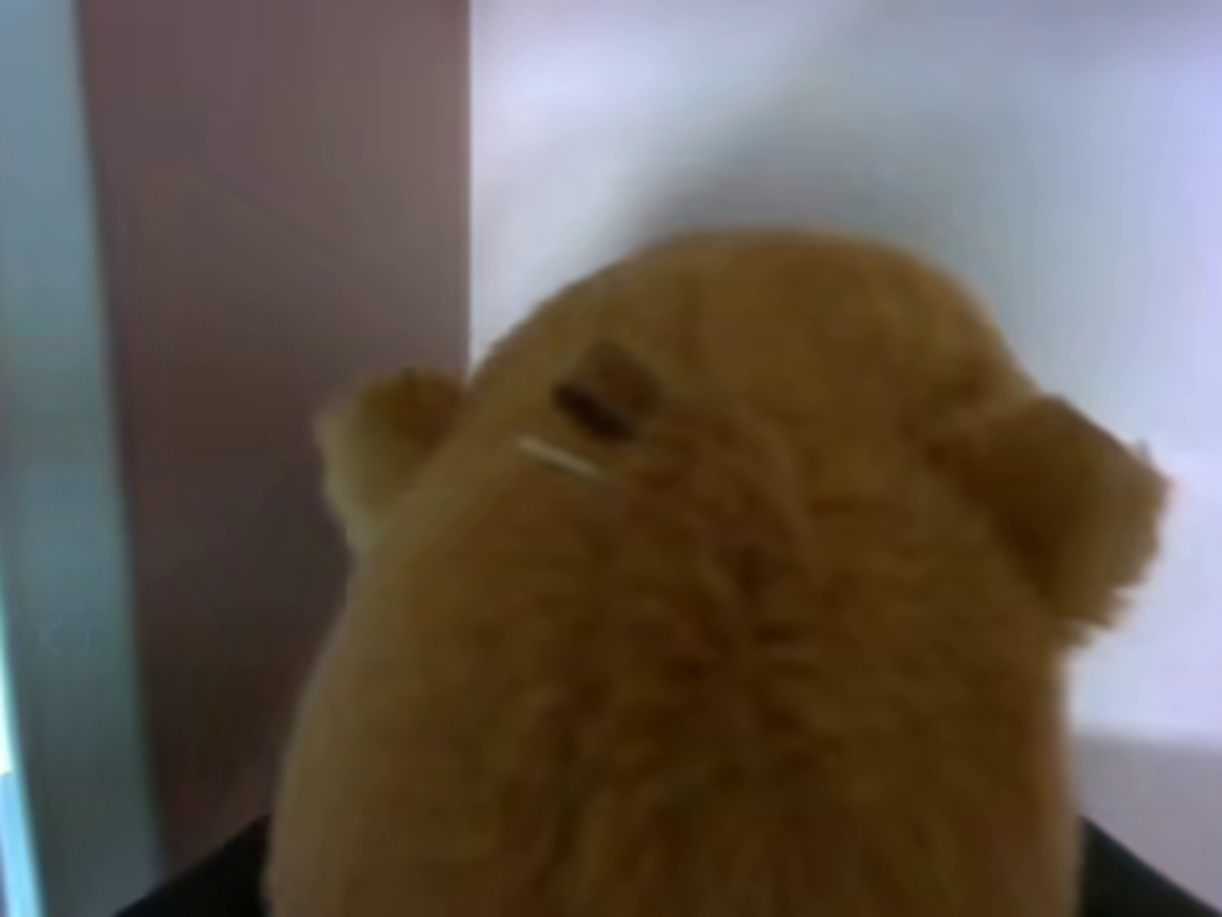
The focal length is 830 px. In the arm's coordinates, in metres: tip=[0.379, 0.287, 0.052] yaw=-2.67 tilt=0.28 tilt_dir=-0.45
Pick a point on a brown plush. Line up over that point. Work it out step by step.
Brown plush: at (749, 543)
Where the gripper would land: (721, 578)
Offset right in the picture: about 0.011 m
Offset up in the picture: about 0.035 m
Picture right, in the arm's axes = (cos(yaw), sin(yaw)) = (cos(-2.67), sin(-2.67)) = (-0.891, -0.454)
Picture up, in the arm's axes = (-sin(yaw), cos(yaw)) = (0.454, -0.891)
Move = offset right * picture right + offset up * picture up = 0.011 * (-0.891, -0.454) + 0.035 * (0.454, -0.891) = (0.006, -0.036) m
Goal = tip + move = (0.379, 0.287) + (0.006, -0.036) = (0.385, 0.251) m
Length of the move = sqrt(0.006^2 + (-0.036)^2) = 0.036 m
Lined up already (within 0.02 m)? 0.036 >= 0.02, so no
